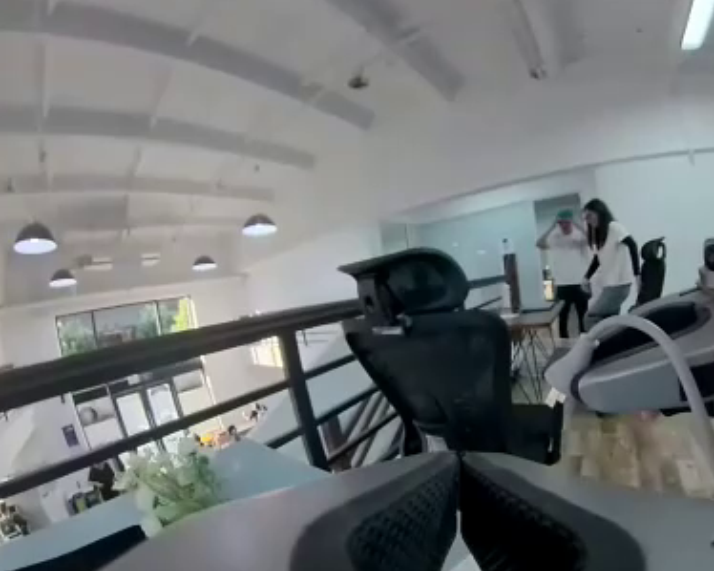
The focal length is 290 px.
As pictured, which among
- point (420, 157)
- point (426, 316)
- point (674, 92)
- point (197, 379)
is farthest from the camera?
point (197, 379)

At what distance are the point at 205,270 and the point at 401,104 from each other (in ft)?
17.079

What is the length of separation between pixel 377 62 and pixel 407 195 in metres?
1.876

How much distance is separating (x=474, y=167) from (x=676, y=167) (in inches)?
97.31

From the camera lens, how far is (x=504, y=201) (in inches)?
172.00

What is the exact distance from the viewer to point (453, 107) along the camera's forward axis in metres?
3.561

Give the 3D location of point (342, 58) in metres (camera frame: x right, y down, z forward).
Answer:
(-0.341, -2.679, 3.095)

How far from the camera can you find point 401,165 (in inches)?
165.62

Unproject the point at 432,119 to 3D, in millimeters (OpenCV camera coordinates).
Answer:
(944, -2421, 3798)

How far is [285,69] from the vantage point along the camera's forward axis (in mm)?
3299

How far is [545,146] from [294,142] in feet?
13.151

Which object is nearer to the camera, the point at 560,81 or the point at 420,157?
the point at 560,81

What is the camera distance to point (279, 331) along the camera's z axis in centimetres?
100.4

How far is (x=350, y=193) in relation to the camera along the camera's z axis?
4.946m

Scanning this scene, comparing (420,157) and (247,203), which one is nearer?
(420,157)

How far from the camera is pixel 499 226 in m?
4.642

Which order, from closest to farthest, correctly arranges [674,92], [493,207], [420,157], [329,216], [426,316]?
1. [426,316]
2. [674,92]
3. [420,157]
4. [493,207]
5. [329,216]

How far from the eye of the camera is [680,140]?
5.404ft

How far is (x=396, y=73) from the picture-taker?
3.310 meters

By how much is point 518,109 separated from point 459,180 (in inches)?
47.32

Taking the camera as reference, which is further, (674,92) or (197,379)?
(197,379)

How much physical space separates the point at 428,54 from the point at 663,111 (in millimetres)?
2787

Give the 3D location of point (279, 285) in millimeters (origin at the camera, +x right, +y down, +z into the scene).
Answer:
(-1690, -9, 6555)
